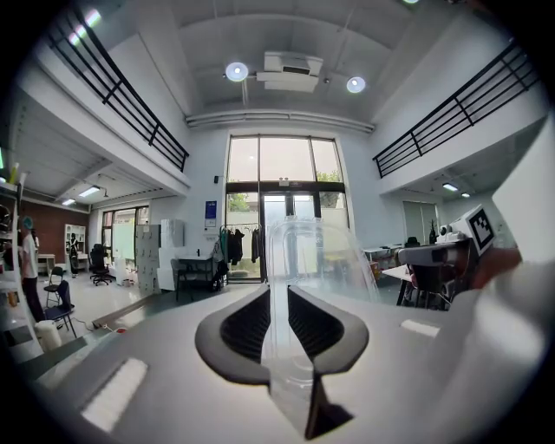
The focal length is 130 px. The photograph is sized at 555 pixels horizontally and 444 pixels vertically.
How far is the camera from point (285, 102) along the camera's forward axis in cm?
331.7

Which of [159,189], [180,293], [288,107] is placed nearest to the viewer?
[180,293]

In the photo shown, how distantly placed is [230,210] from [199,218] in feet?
2.781

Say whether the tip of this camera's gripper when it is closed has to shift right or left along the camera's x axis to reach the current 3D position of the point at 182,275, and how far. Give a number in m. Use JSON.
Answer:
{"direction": "left", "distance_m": 1.871}

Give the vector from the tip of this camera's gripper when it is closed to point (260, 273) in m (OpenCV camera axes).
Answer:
(-0.447, 1.307, 3.200)

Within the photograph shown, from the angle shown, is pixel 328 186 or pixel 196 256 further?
pixel 328 186

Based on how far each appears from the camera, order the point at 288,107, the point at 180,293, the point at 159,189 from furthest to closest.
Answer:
the point at 288,107, the point at 159,189, the point at 180,293

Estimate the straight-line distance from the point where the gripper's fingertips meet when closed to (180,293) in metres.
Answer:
3.354

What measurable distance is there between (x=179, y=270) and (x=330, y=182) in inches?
171.95

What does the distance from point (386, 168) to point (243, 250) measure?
196.04 inches

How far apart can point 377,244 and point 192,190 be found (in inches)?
214.90

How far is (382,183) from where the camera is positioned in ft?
11.049

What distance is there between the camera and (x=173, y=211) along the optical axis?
2991 millimetres

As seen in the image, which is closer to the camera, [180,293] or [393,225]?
[180,293]

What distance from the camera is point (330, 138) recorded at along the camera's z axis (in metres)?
3.911

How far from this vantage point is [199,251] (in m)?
2.932

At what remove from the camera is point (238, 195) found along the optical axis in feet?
11.523

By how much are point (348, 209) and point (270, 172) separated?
8.280 ft

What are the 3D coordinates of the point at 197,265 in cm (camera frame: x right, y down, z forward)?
(-185.1, 101.3, 268.3)

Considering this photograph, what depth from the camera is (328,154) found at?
3.895 metres

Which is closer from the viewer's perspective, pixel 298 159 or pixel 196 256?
pixel 196 256

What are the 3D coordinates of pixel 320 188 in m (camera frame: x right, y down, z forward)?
(1.256, -0.979, 3.644)

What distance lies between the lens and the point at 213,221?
3.060 meters

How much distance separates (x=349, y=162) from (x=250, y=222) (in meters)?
3.503

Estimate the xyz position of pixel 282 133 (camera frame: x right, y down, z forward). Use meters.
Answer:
(0.163, -2.882, 3.753)

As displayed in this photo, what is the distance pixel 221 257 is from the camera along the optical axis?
9.144 feet

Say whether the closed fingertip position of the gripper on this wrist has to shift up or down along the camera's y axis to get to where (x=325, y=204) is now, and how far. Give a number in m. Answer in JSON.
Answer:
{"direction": "up", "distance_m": 0.578}
